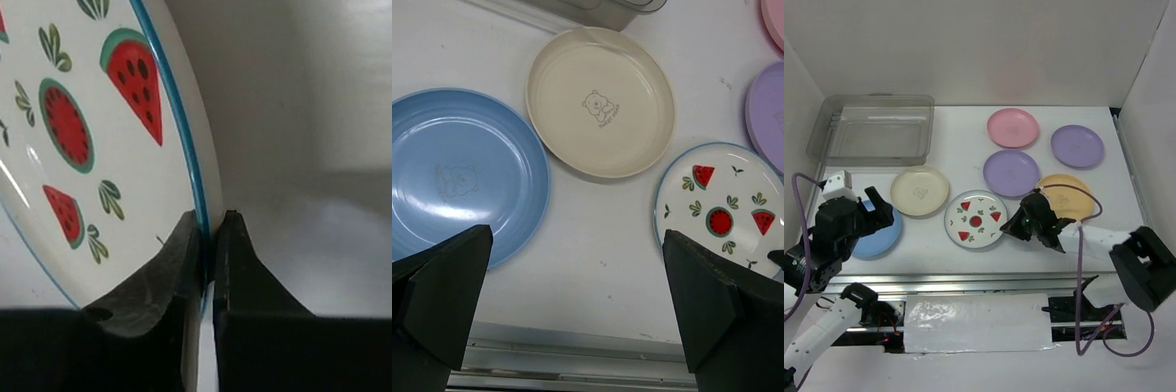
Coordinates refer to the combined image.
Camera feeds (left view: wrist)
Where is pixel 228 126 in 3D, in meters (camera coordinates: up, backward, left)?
(0.023, -0.162, -0.011)

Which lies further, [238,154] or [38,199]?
[38,199]

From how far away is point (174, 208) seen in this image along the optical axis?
16.7 centimetres

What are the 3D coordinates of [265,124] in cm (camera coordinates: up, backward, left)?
(2.2, -15.1, -2.2)

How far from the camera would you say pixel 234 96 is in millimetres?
155

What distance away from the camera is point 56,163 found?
23.2 centimetres

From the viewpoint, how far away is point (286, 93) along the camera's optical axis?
5.55 inches

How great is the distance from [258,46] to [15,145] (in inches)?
6.31

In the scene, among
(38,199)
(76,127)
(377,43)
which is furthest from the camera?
(38,199)

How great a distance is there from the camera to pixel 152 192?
0.176 meters

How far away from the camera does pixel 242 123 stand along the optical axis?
157 mm

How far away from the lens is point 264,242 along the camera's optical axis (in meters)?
0.172

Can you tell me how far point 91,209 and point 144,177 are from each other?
56mm

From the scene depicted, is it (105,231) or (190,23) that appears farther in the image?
(105,231)

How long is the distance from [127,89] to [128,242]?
7.0 cm

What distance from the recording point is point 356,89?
4.93 inches

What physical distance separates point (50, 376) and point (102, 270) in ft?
0.678
